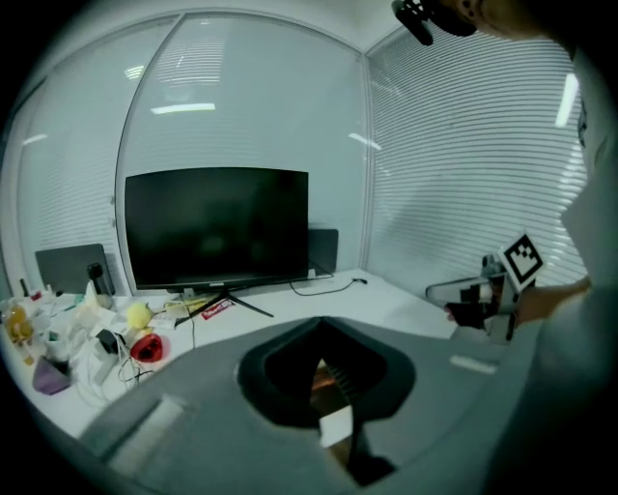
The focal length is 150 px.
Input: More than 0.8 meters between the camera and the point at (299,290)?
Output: no
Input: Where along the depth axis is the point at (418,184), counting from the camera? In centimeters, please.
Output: roughly 52.8 centimeters
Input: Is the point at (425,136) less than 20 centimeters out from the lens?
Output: no
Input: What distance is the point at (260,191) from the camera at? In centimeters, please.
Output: roughly 39.8 centimeters
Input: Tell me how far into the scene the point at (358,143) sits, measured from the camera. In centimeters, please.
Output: roughly 69.0 centimeters
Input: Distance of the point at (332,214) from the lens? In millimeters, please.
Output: roughly 725 millimeters
